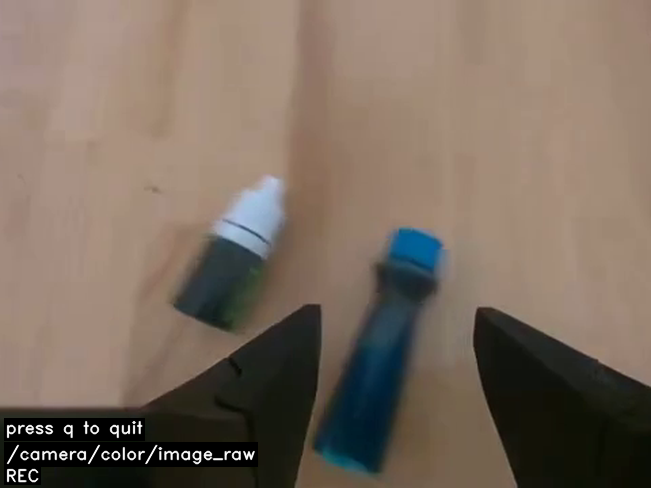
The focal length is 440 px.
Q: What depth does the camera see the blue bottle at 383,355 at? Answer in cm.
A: 11.4 cm
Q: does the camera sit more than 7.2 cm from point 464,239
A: Yes
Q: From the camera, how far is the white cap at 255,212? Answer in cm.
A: 13.4 cm
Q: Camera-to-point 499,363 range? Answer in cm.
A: 8.6 cm
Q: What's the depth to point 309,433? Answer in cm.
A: 12.5 cm
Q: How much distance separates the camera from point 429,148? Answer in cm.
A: 14.8 cm
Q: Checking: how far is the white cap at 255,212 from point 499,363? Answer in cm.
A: 8.1 cm
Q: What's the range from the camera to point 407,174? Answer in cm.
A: 14.6 cm
